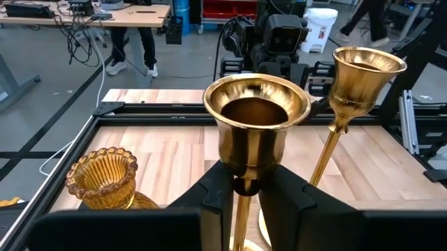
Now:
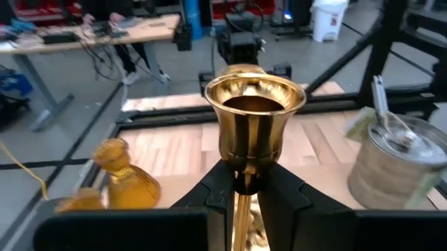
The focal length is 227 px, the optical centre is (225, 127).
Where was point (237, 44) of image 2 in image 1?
[280, 27]
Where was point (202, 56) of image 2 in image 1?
[191, 53]
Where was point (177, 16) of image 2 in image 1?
[168, 7]
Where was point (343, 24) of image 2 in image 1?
[328, 37]
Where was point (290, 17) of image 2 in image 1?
hidden
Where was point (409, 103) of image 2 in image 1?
[430, 122]
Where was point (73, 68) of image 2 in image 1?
[43, 49]
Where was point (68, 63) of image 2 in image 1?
[38, 42]
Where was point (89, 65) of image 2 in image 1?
[63, 47]
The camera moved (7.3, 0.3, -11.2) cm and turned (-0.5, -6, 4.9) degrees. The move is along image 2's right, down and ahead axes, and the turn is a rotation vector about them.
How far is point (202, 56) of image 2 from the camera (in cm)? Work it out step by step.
Match in image 1: (191, 53)
Lens distortion: small
Corrected for the turn = (191, 53) rotated by (0.5, 6, -4.9) degrees = (209, 54)
Shift in x = 209 - 202 = 7 px, too small to triangulate
Depth by eye: about 348.8 cm
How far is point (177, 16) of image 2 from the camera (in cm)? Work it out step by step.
Match in image 1: (168, 7)
Lens distortion: small
Corrected for the turn = (168, 7) rotated by (0.5, 6, -4.9) degrees = (183, 11)
Shift in x = 183 - 177 = 6 px, too small to triangulate
Depth by eye: about 235.0 cm
